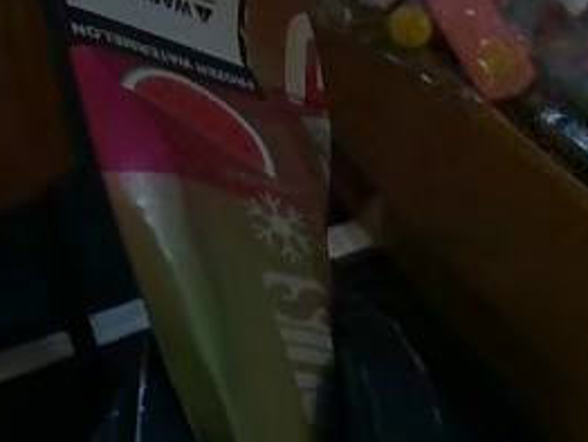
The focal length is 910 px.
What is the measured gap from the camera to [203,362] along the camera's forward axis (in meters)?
0.076

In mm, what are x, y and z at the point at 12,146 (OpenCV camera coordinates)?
(-148, -39, 466)

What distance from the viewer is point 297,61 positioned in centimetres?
11.0

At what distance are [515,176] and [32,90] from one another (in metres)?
0.345

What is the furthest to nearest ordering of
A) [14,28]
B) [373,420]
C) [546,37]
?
1. [546,37]
2. [14,28]
3. [373,420]

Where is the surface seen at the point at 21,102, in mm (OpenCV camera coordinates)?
(-137, -60, 446)

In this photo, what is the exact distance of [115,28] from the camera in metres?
0.099

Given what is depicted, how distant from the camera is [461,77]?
2.165ft

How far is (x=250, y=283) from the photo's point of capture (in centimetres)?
8.2

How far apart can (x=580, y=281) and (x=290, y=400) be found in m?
0.597

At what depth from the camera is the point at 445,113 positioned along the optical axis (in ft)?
2.208

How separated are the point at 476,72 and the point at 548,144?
0.069 metres

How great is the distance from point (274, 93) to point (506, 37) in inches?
22.17

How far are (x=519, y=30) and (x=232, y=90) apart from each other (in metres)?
0.582

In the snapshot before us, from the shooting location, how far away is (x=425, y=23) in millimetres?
652

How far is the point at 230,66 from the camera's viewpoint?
10.2 cm

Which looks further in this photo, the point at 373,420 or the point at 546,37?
the point at 546,37

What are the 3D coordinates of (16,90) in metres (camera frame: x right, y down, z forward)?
(-0.137, -0.064, 0.438)

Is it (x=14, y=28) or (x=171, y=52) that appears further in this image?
(x=14, y=28)

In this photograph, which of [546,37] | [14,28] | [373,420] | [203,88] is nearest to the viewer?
[373,420]

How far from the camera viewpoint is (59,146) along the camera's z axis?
1.613 feet

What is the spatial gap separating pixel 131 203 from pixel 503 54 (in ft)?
1.917
